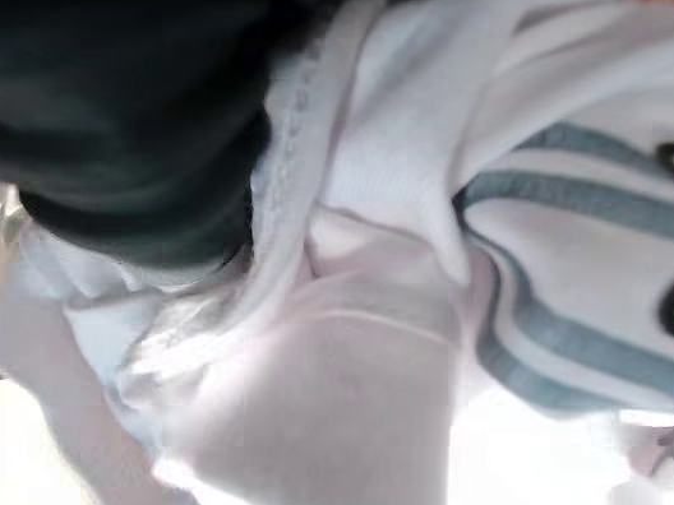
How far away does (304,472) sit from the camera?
6.6 cm

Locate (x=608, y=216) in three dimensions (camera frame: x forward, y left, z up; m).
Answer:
(0.073, -0.046, 0.006)

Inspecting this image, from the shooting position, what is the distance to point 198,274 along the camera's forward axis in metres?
0.08

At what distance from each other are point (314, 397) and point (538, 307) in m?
0.04

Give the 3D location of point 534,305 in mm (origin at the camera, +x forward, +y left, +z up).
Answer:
(74, -35, -10)

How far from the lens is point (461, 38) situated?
0.07m

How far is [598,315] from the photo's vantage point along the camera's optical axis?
72mm

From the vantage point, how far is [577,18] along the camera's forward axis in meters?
0.07

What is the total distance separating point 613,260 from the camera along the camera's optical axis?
0.236 ft

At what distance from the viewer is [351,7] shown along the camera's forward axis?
70mm

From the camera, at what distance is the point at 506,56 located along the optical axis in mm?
72

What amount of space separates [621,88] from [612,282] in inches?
1.24

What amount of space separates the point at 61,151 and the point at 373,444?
70 mm

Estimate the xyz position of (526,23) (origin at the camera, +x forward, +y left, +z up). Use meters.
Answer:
(0.072, -0.031, 0.037)

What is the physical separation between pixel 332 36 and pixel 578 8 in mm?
41

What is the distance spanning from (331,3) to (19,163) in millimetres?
56

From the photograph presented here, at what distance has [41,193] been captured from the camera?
0.224 feet
